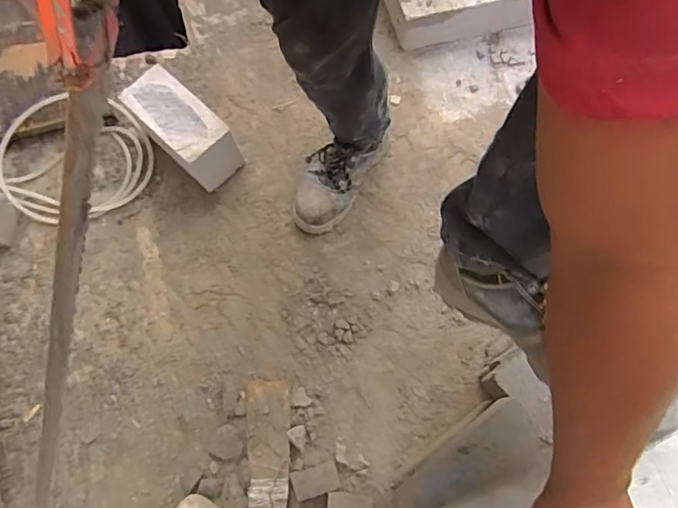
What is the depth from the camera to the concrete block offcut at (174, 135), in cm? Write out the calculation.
Edges: (135, 81), (234, 175)
Real size across the line of sight ~ 26.8 cm
Apparent size = sqrt((234 - 135)**2 + (175 - 81)**2) = 137 px
Focal length ~ 530 px
Depth = focal length * real size / apparent size = 530 * 26.8 / 137 = 103.7 cm
